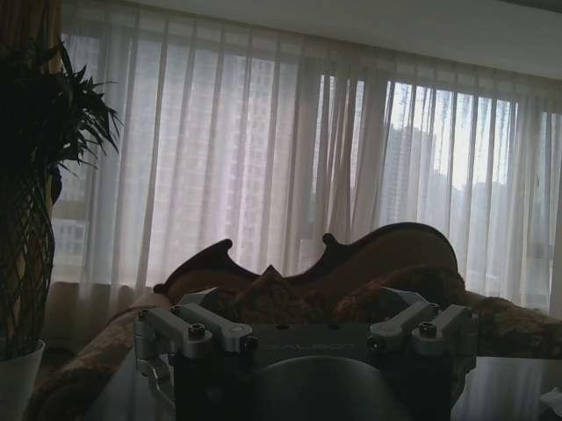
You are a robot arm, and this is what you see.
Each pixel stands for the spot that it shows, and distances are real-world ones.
how far pixel column 183, row 15 from pixel column 106, row 210 4.6 ft.
Hey, which is nearer the camera, pixel column 497, row 115 or pixel column 106, row 210? Pixel column 106, row 210.
Estimate the camera's range to pixel column 183, row 15. 7.5 ft.
need distance pixel column 435, row 179 to pixel column 262, row 148 4.4 ft.
Compute the depth of pixel column 360, row 179 in camera coordinates. 8.3 ft.
Is pixel column 452, row 103 at less than 5 ft from the camera? Yes or no? No.
How far is pixel column 435, row 179 from me, looking through this camera? 8.6 ft.
